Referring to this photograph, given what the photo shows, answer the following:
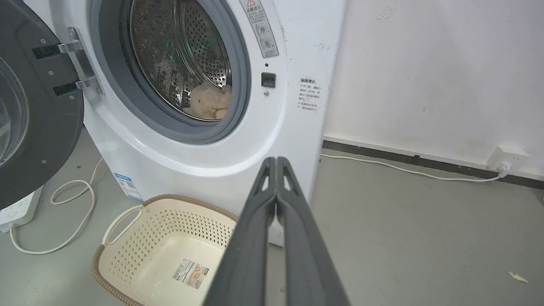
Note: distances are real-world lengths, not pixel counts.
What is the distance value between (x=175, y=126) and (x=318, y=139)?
340 mm

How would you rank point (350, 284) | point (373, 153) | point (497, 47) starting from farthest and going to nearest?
point (373, 153) > point (497, 47) > point (350, 284)

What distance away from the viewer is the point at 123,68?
45.2 cm

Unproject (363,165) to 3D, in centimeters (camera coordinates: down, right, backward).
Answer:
(6.4, 39.7, -88.3)

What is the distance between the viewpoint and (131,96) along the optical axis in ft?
1.52

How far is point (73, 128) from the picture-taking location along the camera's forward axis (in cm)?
44.3

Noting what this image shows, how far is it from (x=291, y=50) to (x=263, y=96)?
9.3cm

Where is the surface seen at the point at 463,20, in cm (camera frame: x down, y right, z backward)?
(-38.4, 56.6, -57.8)

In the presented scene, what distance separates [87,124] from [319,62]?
0.60 m

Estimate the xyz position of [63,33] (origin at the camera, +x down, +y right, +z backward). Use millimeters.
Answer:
(-236, -414, -395)

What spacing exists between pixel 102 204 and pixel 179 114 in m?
0.49

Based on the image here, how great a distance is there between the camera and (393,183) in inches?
31.59

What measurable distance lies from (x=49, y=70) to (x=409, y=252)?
964 mm

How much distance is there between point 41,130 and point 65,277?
411mm

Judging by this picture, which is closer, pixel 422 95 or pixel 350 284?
pixel 350 284

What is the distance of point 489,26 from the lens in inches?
22.22

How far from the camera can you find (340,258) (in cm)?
57.9

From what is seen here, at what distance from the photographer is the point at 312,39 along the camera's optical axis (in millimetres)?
258

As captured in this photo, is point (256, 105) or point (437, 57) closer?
point (256, 105)

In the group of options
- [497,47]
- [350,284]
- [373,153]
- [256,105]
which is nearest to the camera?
[256,105]

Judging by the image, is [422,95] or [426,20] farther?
[422,95]

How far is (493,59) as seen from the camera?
60.5 cm

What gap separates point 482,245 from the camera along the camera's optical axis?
0.60 meters
